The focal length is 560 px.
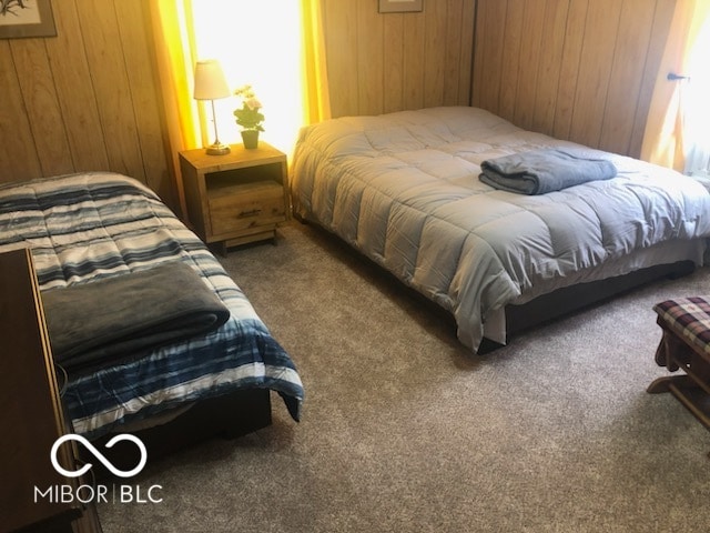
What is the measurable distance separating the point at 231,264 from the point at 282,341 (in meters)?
0.91

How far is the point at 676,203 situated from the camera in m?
2.60

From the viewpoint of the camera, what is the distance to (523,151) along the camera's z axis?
10.5 feet

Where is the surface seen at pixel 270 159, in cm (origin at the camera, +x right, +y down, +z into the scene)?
(-49, -62, 322)

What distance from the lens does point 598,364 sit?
226 cm

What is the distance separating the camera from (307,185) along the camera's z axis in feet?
11.3

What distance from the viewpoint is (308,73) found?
3.60 m

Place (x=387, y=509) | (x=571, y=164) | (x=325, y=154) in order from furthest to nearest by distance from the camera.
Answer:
(x=325, y=154) → (x=571, y=164) → (x=387, y=509)

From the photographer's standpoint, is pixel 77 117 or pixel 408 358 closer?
pixel 408 358

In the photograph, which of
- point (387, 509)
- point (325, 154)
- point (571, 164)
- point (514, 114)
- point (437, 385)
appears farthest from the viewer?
point (514, 114)

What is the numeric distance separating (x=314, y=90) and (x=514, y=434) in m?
2.60

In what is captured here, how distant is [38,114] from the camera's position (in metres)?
2.99

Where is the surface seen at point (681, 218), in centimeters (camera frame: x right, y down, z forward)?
(155, -23, 262)

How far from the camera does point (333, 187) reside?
3170 millimetres

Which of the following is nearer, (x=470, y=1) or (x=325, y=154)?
(x=325, y=154)

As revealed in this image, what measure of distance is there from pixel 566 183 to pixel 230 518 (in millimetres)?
1998

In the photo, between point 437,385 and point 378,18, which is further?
point 378,18

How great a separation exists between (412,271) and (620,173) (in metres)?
1.18

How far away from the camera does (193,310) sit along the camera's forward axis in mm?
1644

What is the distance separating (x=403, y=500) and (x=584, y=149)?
2.32 m

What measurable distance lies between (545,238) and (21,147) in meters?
2.74

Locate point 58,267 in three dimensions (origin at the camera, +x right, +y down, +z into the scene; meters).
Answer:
(-1.11, 0.00, 2.08)

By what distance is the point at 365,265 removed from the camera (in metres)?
3.13
